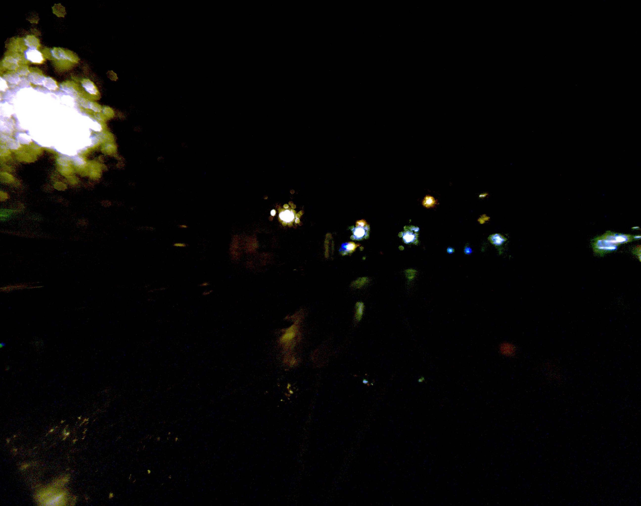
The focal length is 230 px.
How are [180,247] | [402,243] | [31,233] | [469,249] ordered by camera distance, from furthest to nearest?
1. [402,243]
2. [469,249]
3. [180,247]
4. [31,233]

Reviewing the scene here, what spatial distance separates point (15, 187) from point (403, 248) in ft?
168

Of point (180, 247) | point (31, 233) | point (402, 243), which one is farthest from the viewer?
point (402, 243)

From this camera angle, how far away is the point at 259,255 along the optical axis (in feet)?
46.4

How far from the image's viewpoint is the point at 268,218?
15.1 metres

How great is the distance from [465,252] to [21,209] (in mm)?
44333

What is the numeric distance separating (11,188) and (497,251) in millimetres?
43808

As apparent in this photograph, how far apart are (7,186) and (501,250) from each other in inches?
1779

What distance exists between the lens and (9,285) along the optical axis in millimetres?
4840

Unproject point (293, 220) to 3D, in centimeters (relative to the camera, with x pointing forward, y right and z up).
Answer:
(1752, -223, 272)

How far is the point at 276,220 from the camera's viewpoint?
15.7 metres

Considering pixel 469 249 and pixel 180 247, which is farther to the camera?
pixel 469 249

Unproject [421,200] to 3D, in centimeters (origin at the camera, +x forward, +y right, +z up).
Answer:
(4500, 1992, 1088)

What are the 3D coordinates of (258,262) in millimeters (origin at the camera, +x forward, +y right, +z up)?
(14092, -3989, -422)

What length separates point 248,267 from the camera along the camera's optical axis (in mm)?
13394

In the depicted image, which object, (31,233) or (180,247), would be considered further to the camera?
(180,247)

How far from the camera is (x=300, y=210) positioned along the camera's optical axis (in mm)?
18029

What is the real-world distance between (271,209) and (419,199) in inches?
1537

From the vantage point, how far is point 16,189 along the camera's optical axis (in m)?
5.10

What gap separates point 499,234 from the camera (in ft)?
110

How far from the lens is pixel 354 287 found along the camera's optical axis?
10.8m

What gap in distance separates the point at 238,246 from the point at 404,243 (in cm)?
4339
